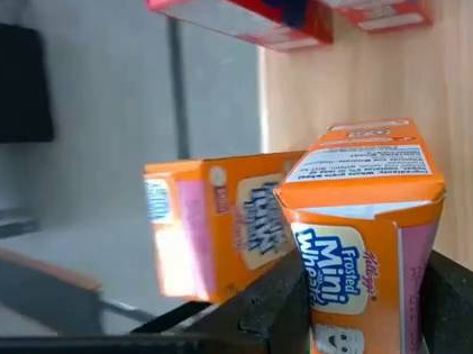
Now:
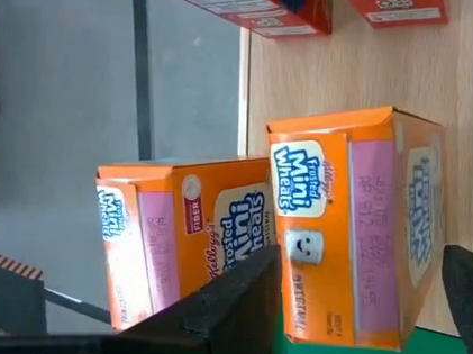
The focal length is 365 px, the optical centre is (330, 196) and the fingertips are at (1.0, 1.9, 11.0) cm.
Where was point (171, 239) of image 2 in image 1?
[204, 218]
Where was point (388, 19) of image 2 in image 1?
[379, 26]
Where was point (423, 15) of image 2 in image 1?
[408, 20]
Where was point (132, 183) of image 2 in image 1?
[172, 175]
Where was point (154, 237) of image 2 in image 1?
[190, 216]
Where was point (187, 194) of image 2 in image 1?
[214, 182]
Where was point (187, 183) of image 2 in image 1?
[214, 173]
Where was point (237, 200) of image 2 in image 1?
[256, 188]
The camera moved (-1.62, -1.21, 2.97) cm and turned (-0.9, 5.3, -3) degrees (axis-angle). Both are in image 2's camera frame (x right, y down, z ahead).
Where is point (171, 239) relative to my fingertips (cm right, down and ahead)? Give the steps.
Same point in image 1: (204, 218)
Lens distortion: small
With the camera's turn undone = (204, 218) rotated by (0.9, -5.3, 3) degrees = (164, 205)
Disparity in y = 205 - 239 = -34 px
Pixels from centre = 205 - 196 = 9 px
Depth = (focal length * move down - pixels from centre * move ahead) / disparity = (365 * (-1.21) - 9 * 2.97) / (-34) = (-441.65 - 26.73) / (-34) = -468.38 / (-34) = 13.8 cm
Right of the camera = (x - centre x) * depth / focal length = (171 - 330) * 13.8 / 365 = -6.0 cm
Down from the camera = (y - centre y) * depth / focal length = (239 - 196) * 13.8 / 365 = 1.6 cm
Offset = (right, down, depth) - fingertips = (-6.0, 1.6, 13.8) - (1.0, 1.9, 11.0) = (-7.0, -0.3, 2.8) cm
Is that point where the fingertips would close? no
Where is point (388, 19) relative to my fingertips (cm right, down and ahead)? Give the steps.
Same point in image 1: (379, 26)
Lens distortion: small
With the camera's turn undone = (379, 26) rotated by (0.9, -5.3, 3) degrees = (354, 22)
Disparity in x = 354 - 388 = -34 px
Pixels from centre = 354 - 330 = 24 px
Depth = (focal length * move right - pixels from centre * move ahead) / disparity = (365 * (-1.62) - 24 * 2.97) / (-34) = (-591.3 - 71.28) / (-34) = -662.58 / (-34) = 19.5 cm
Right of the camera = (x - centre x) * depth / focal length = (388 - 330) * 19.5 / 365 = 3.1 cm
Down from the camera = (y - centre y) * depth / focal length = (19 - 196) * 19.5 / 365 = -9.5 cm
Offset = (right, down, depth) - fingertips = (3.1, -9.5, 19.5) - (1.0, 1.9, 11.0) = (2.1, -11.4, 8.5) cm
Is that point where the fingertips would close? no
